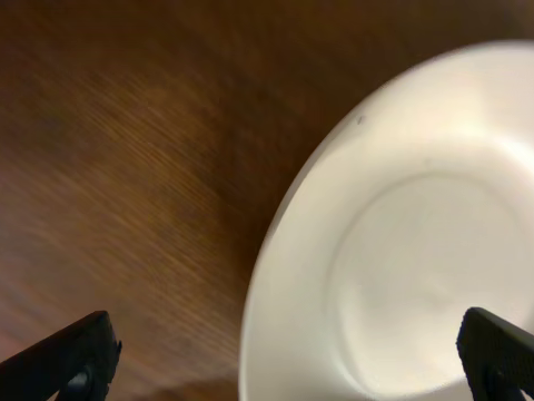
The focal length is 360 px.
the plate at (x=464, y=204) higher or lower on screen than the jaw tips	Higher.
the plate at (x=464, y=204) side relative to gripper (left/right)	Right.
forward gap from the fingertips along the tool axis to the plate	3 in.
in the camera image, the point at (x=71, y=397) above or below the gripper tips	Below.
